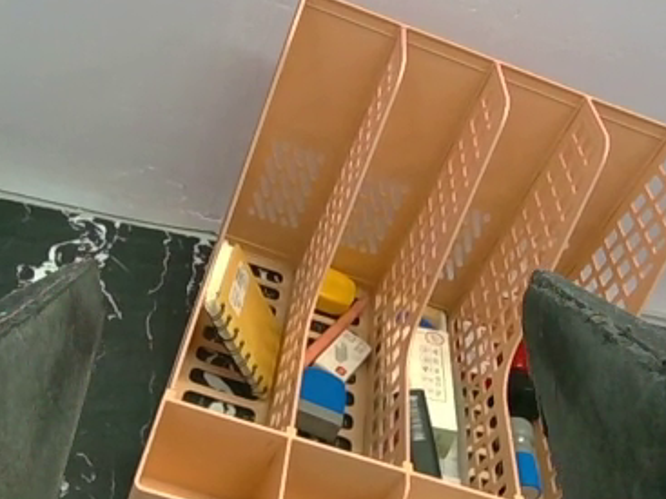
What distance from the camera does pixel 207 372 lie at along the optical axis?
0.576m

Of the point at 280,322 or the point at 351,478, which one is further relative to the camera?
the point at 280,322

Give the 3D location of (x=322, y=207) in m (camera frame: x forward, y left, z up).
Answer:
(0.654, 0.010, 0.039)

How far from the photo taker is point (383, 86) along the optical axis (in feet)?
1.763

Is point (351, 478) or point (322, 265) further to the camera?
point (322, 265)

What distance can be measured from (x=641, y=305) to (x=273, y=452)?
0.303 m

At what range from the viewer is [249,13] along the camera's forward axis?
59.5cm

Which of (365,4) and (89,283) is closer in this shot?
(89,283)

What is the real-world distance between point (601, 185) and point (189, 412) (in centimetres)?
39.2

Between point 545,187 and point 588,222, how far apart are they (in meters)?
0.072

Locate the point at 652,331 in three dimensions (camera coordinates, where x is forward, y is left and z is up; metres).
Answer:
(0.107, -0.047, -0.012)

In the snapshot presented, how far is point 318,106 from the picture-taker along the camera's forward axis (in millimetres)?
588

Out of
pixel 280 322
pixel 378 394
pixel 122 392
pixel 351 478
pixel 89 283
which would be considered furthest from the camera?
pixel 280 322

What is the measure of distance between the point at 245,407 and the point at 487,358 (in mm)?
202

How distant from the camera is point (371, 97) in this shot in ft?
1.903

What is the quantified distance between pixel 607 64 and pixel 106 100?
0.469 meters

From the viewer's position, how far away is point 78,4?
0.570m

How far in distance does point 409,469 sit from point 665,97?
1.541 ft

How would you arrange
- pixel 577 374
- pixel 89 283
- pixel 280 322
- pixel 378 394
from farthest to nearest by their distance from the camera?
pixel 280 322 → pixel 378 394 → pixel 89 283 → pixel 577 374

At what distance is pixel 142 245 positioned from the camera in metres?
0.660

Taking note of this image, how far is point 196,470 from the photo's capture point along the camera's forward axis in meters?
0.474

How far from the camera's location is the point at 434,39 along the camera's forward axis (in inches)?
21.49

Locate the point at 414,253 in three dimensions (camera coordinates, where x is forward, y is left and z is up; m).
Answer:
(0.609, -0.069, -0.002)
